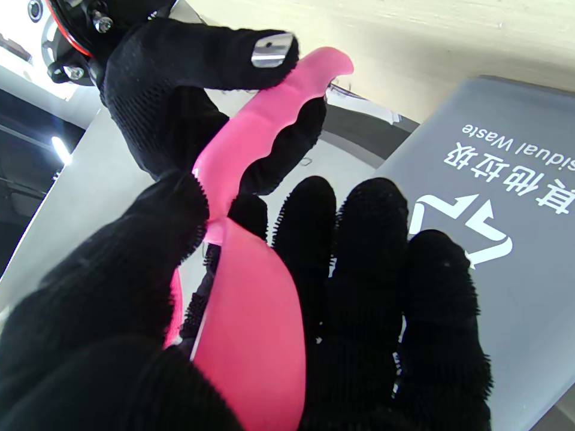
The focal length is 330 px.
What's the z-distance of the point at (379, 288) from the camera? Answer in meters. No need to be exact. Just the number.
0.11
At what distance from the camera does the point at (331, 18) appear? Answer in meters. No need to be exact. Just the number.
0.40
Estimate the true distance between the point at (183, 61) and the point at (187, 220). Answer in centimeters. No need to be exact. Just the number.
8
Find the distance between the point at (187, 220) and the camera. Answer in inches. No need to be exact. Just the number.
3
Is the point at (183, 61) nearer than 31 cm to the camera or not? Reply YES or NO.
YES
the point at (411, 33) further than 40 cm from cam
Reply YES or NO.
NO
